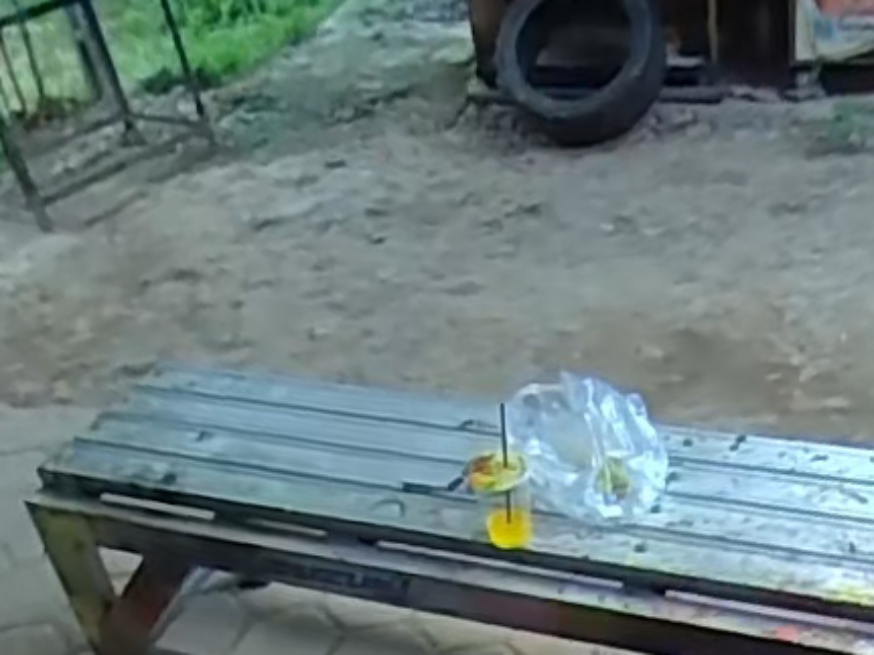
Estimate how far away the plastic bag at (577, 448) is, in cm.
158.1
